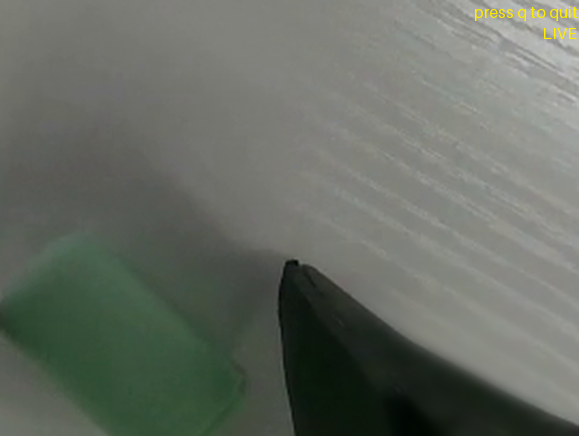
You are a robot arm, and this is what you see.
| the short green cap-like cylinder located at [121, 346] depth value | 6 inches |
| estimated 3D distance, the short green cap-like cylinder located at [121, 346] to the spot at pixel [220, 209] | 1 inch |
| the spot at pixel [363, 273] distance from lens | 6 inches |
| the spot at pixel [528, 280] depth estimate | 6 inches |
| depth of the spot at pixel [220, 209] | 6 inches |
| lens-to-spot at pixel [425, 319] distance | 6 inches |
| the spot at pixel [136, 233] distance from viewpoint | 6 inches |
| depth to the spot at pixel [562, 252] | 6 inches |
